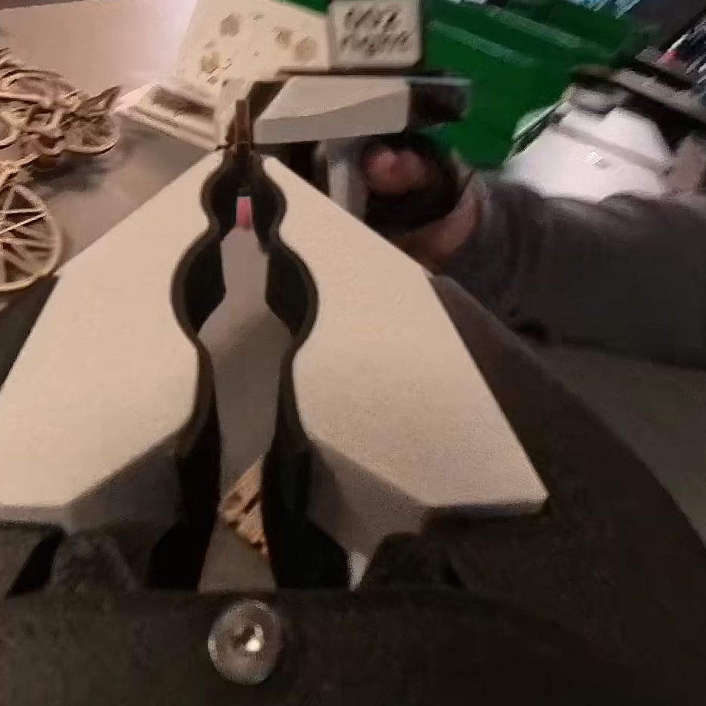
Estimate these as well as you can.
### From this vantage point, how far off is the spot at <214, 0> (cm)? No need to be exact.
roughly 42 cm

### Please report the distance between the lens and the spot at <596, 225>. Give it in cm. No need to be exact.
roughly 33 cm

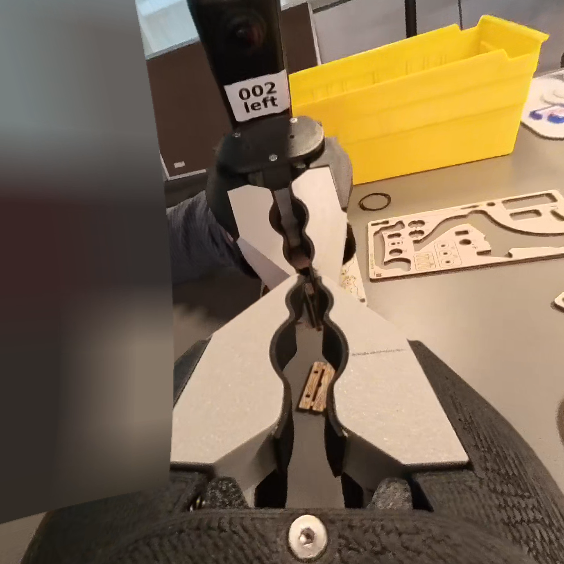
### From this vantage point, how far off is the spot at <303, 403> (cm)? No need to be exact.
roughly 20 cm

### Please report the distance between the lens and the spot at <275, 325>. Give it in cm. No need to be exact.
roughly 10 cm

